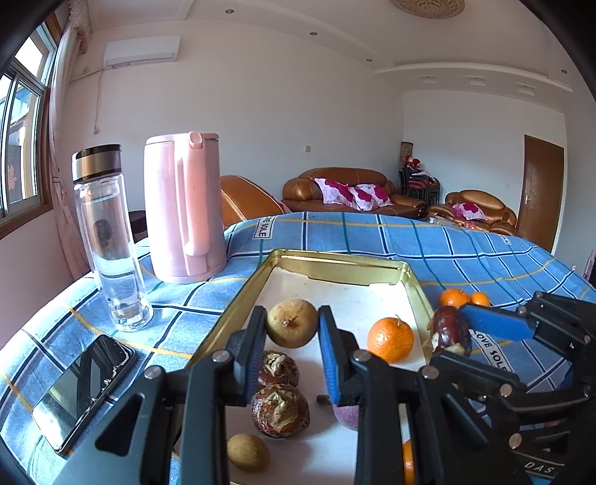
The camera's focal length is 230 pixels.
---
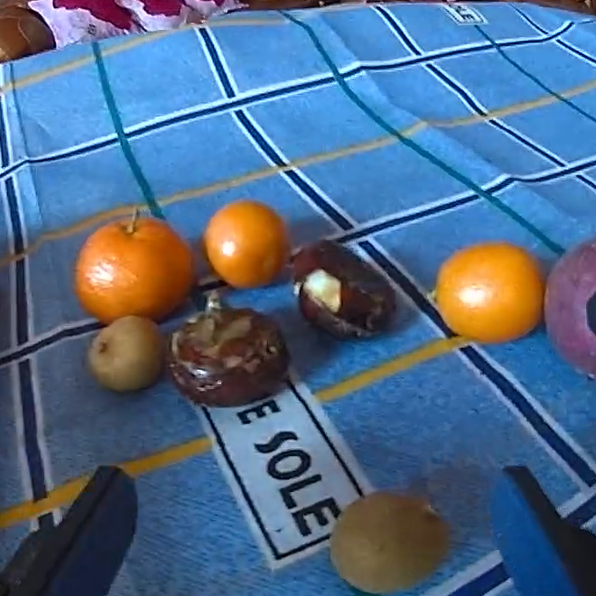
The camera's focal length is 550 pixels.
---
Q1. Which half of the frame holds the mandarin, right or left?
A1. left

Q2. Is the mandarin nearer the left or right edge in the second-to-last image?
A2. right

